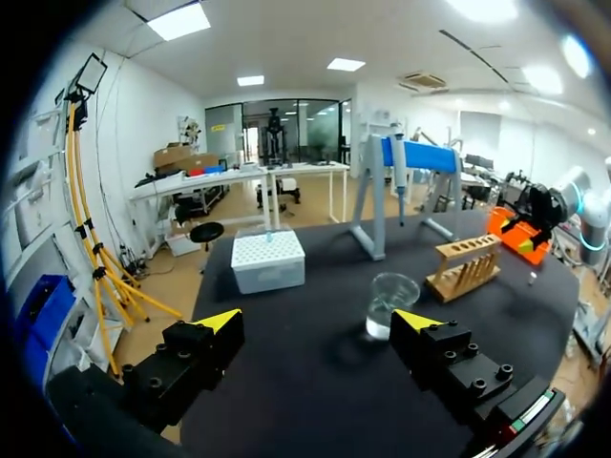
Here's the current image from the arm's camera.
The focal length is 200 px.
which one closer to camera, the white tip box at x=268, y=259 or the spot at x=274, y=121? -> white tip box at x=268, y=259
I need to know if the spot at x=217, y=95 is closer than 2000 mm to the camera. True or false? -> false
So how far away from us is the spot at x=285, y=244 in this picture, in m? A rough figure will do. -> 0.38
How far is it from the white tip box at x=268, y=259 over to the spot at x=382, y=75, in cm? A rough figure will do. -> 474
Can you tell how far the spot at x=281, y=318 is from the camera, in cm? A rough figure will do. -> 31
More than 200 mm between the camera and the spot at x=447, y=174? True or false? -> true
